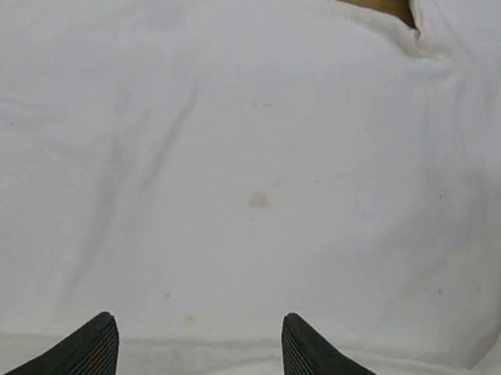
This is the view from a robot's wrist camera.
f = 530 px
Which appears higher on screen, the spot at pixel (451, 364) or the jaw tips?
The jaw tips are higher in the image.

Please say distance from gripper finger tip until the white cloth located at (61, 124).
About 20.7cm from the white cloth located at (61, 124).

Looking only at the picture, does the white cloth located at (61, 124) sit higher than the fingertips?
Yes.

